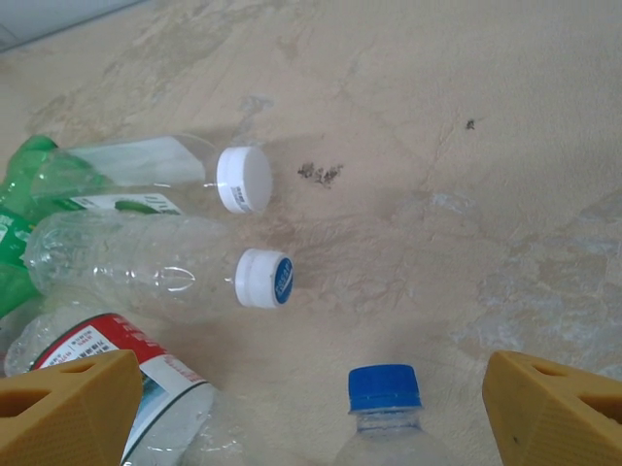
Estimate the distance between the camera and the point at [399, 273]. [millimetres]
214 mm
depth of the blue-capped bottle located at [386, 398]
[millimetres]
154 mm
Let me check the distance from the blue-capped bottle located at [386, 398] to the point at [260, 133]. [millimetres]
211 mm
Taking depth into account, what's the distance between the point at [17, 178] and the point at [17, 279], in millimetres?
76 mm
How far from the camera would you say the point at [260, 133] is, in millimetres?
294 mm
